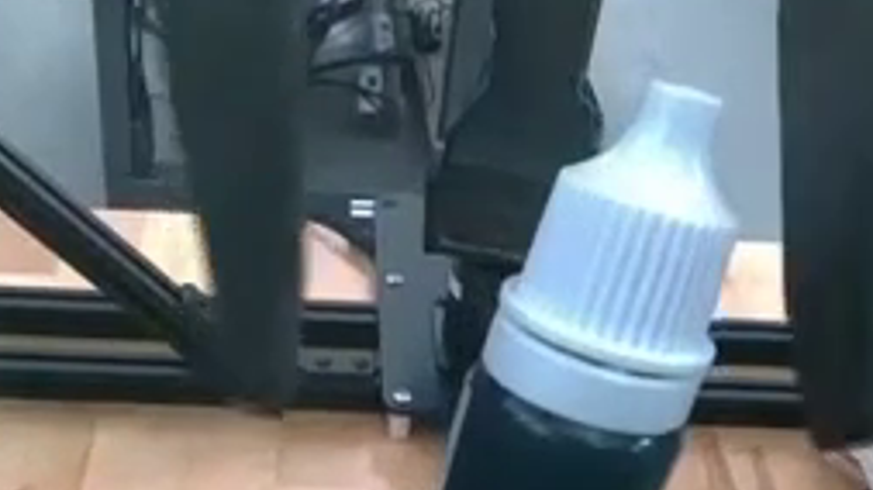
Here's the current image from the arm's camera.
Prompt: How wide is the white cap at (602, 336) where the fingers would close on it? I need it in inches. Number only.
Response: 0.6

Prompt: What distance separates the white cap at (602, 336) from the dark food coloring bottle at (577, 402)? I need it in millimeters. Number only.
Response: 5

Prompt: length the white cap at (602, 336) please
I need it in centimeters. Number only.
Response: 2.8

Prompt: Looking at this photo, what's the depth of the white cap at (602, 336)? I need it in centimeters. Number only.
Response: 8.7

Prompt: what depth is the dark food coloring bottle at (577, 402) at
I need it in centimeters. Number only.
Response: 8.7

